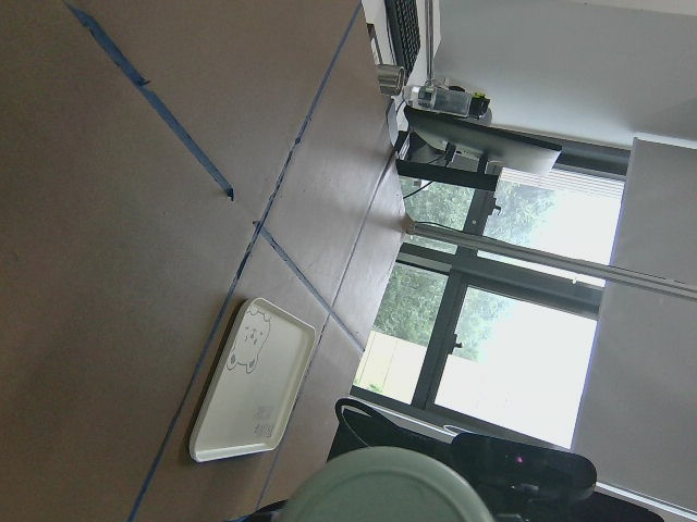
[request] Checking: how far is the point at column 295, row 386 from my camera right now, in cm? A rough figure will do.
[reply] 92 cm
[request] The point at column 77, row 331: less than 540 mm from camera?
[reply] yep
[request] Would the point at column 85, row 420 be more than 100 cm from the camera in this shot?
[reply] nope
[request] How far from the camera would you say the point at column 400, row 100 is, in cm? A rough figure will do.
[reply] 111 cm
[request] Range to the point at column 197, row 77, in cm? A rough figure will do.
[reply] 47 cm
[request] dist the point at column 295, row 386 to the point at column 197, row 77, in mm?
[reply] 602 mm
